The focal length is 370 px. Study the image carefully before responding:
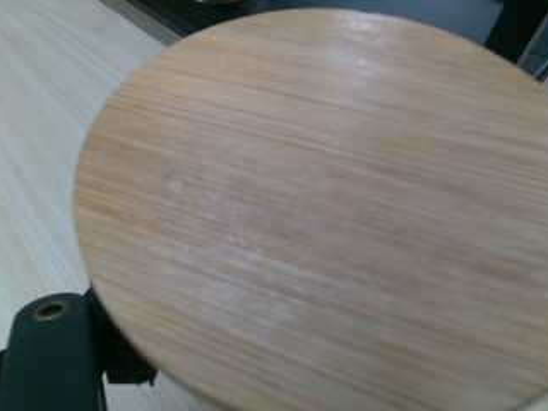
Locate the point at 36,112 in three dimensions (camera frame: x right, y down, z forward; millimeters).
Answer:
(-131, -52, 205)

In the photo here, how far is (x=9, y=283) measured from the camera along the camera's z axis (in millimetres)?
148

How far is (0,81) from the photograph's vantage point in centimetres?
22.1

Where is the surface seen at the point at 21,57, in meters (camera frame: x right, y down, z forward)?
(-0.160, -0.094, 0.235)

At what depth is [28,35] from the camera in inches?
9.81

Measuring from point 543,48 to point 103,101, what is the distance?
0.871 feet

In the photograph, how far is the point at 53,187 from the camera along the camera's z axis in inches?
6.91

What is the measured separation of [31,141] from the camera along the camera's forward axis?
7.59 inches

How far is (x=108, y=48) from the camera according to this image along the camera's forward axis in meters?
0.24

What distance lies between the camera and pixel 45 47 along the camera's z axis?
241 millimetres

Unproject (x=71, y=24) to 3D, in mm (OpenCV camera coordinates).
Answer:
(-140, -125, 257)

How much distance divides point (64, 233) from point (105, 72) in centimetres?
11.4

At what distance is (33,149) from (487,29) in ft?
0.92

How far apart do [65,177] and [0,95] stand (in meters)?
0.08

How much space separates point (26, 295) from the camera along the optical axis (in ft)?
0.48

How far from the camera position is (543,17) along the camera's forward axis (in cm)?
9.0
